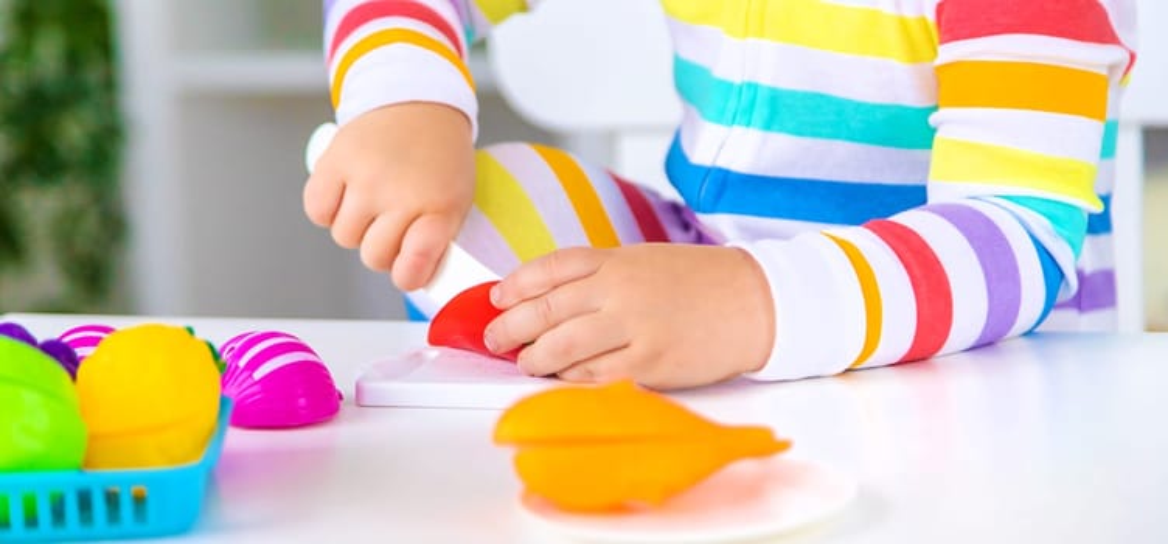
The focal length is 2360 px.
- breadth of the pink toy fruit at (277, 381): 4.5 centimeters
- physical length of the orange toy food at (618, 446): 8.3 centimeters
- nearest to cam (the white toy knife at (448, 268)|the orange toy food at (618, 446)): the orange toy food
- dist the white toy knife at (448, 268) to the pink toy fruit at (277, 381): 17.2 centimeters
